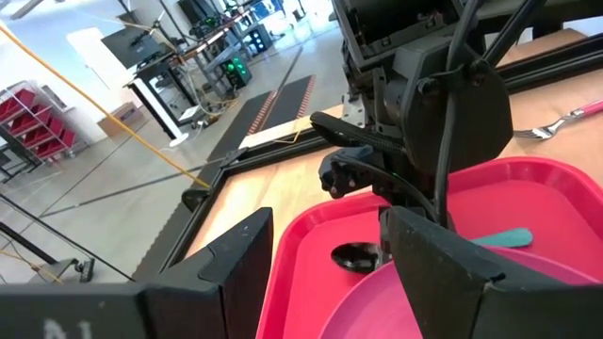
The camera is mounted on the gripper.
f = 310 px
To be in line with the red tray at (530, 193), the fingertips should slide 24.0 centimetres to the right.
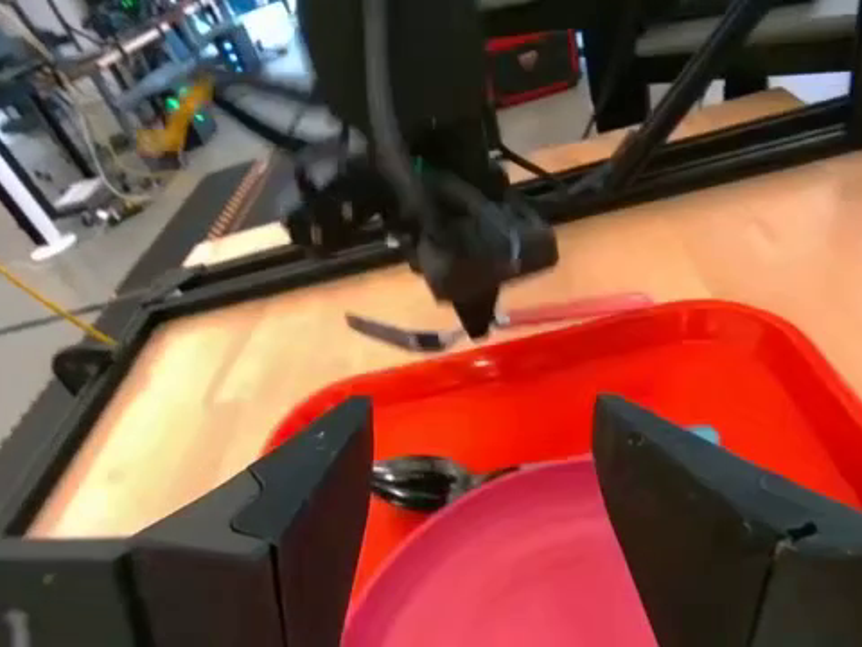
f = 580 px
To be in line with the red tray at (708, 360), the fingertips should slide 16.9 centimetres to the right.
